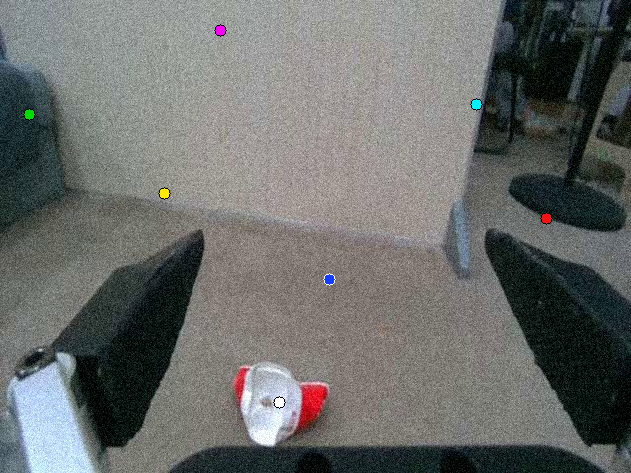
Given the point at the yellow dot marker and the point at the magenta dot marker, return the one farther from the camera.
In terms of distance to the camera, between the point at the yellow dot marker and the point at the magenta dot marker the larger belongs to the point at the yellow dot marker.
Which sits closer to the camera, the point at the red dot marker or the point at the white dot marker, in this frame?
In the depth comparison of the point at the red dot marker and the point at the white dot marker, the closer one is the point at the white dot marker.
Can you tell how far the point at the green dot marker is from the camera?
Seen from the camera, the point at the green dot marker lies at a depth of 0.90 m.
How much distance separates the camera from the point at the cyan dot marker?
The distance from the camera to the point at the cyan dot marker is 0.85 m.
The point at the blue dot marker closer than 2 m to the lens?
Yes.
